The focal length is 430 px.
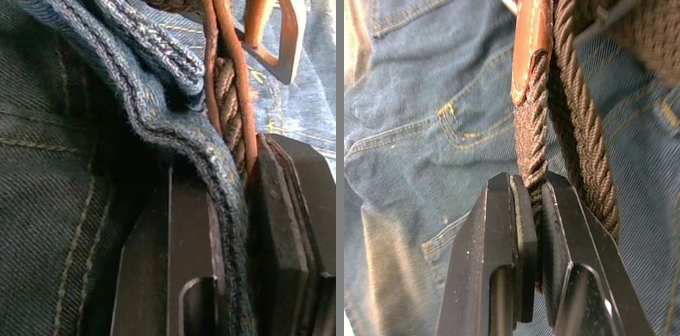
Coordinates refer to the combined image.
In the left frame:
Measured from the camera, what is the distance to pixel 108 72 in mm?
79

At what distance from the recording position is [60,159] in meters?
0.094

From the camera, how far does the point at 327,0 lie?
0.875 feet

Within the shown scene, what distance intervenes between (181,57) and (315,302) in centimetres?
5.0

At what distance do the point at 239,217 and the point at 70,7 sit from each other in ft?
0.156

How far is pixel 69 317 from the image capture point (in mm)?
82

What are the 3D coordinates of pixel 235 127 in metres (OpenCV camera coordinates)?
(0.012, -0.007, 0.078)

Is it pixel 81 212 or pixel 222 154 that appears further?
pixel 81 212

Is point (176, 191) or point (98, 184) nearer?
point (176, 191)

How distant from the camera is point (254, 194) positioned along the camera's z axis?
2.82 inches

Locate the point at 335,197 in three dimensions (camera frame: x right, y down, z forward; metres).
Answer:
(0.027, 0.005, 0.068)

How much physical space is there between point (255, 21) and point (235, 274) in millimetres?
53

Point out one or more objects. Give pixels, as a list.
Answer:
- waistband (170,117)
- silvery buckle (273,3)

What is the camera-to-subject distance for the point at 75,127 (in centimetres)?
9.8

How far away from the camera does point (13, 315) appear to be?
0.078 meters

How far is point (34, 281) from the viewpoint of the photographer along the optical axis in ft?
0.268

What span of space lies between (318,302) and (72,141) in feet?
0.202

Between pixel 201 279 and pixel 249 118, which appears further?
pixel 249 118
